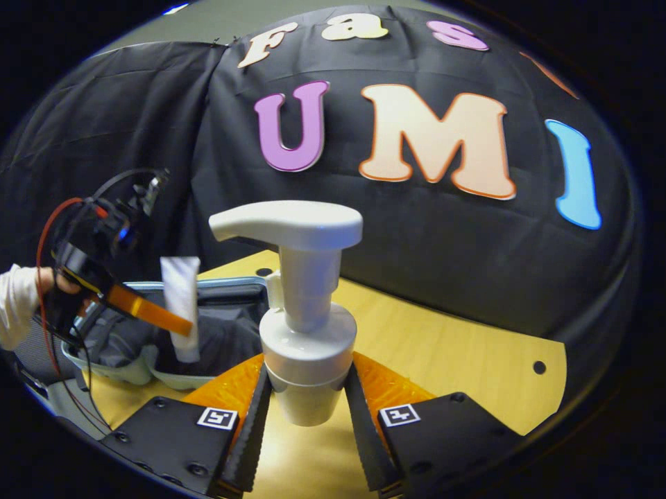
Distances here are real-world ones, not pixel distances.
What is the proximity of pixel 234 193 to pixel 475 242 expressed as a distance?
0.751 metres

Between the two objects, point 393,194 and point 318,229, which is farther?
point 393,194

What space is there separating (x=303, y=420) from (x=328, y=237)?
0.553 feet

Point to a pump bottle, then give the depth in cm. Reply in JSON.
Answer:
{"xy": [299, 326], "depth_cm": 8.8}

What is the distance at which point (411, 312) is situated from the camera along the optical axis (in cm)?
51.2

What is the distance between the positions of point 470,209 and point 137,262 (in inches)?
49.51

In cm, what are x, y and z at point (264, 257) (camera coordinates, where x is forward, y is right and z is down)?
(74.5, -23.9, 3.1)

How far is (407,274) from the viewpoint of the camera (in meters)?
0.520

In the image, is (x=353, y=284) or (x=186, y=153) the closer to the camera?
(x=353, y=284)

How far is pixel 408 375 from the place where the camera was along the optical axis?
1.071 ft

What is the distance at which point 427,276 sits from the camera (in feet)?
1.630

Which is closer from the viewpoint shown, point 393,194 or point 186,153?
point 393,194

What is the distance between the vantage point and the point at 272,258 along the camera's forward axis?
0.741 meters

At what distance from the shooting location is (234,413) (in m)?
0.058

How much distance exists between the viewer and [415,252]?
492 mm

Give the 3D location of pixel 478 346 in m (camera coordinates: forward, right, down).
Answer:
(0.379, 0.342, 0.244)

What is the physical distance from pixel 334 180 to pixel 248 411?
1.754 ft

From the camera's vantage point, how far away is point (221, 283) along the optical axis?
458 millimetres
